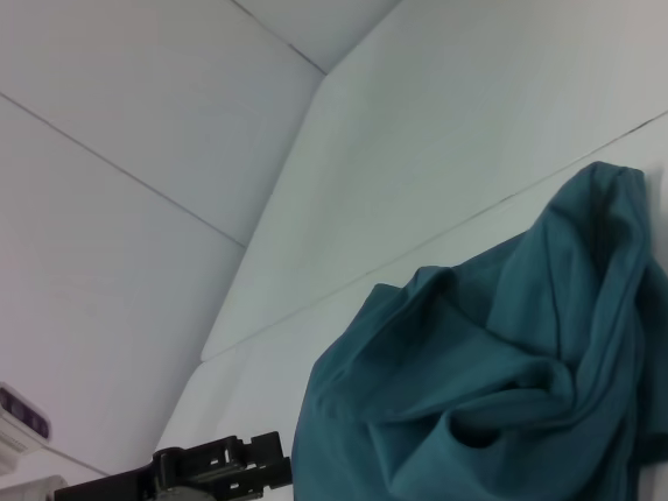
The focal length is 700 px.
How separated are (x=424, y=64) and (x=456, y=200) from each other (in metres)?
0.322

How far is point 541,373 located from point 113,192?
2.654 feet

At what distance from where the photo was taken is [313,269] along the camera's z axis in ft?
2.549

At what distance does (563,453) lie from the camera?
31.2cm

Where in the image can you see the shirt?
(487, 414)

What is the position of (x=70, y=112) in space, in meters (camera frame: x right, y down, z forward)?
(-0.366, -0.192, 1.002)

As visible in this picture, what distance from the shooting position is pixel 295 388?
64.2cm

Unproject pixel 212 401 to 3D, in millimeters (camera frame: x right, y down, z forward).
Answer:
(-140, 175, 822)

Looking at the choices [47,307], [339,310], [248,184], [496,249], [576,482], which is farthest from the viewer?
[248,184]

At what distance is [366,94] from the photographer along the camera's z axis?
98.3 centimetres

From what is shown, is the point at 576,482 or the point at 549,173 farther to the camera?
the point at 549,173

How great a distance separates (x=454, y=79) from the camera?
73.2cm

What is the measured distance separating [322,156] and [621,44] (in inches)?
21.98

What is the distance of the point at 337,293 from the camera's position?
0.682 metres

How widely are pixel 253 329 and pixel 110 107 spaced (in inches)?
16.62

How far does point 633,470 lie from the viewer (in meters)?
0.300

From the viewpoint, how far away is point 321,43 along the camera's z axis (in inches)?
46.60

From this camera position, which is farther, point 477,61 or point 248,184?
point 248,184
